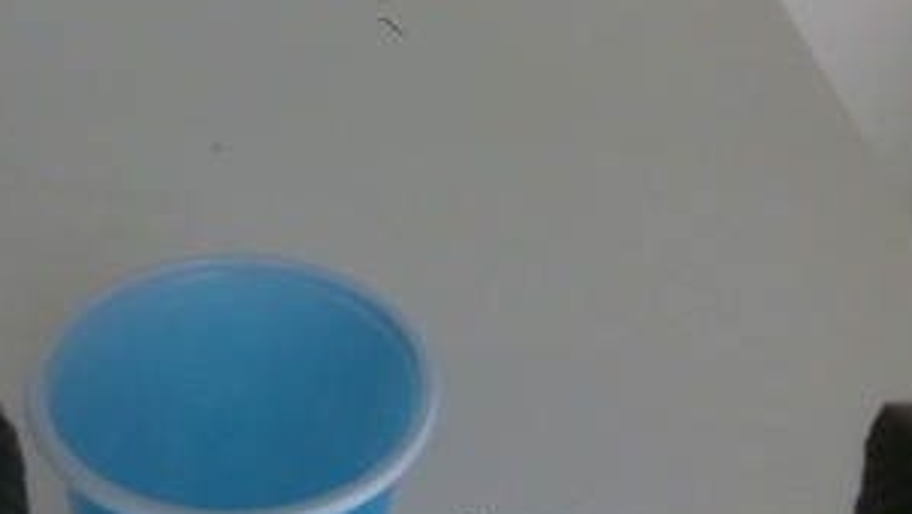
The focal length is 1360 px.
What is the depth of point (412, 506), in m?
0.32
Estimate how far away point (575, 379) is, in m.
0.36
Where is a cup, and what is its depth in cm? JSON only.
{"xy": [234, 391], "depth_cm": 27.9}
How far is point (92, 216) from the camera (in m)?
0.41
